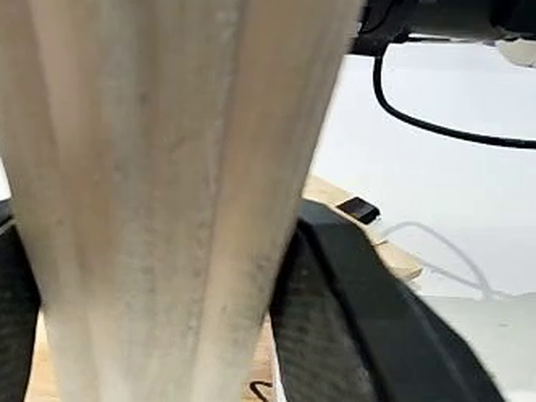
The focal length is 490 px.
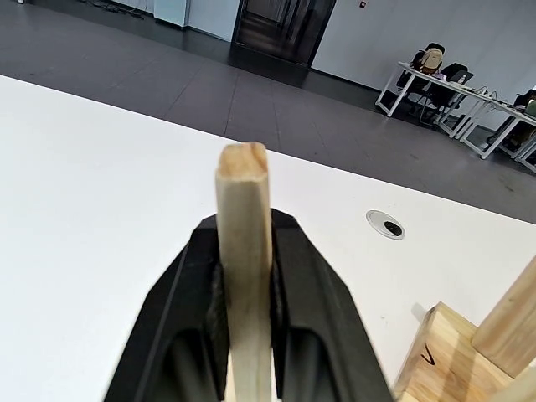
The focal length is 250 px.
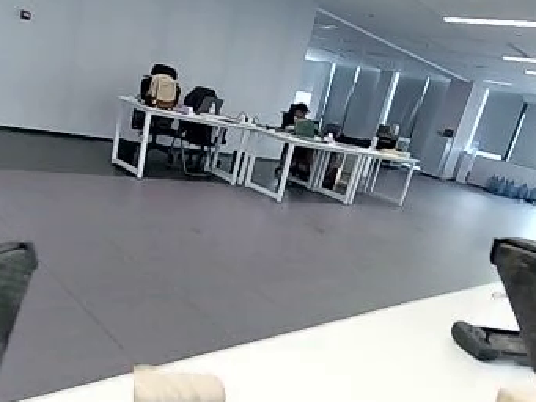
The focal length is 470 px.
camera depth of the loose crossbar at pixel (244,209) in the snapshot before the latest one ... 62 mm
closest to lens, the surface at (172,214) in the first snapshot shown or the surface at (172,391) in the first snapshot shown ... The surface at (172,214) in the first snapshot shown
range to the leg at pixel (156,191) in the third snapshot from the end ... 62 mm
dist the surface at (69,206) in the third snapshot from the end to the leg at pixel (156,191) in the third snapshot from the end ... 13 mm
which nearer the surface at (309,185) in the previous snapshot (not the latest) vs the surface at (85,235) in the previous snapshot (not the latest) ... The surface at (85,235) in the previous snapshot (not the latest)
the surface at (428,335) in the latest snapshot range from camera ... 768 mm
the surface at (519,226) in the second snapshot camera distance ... 569 mm
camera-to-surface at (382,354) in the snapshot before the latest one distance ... 243 mm
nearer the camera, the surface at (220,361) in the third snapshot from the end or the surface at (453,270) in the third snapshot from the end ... The surface at (220,361) in the third snapshot from the end
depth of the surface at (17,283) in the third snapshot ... 98 mm
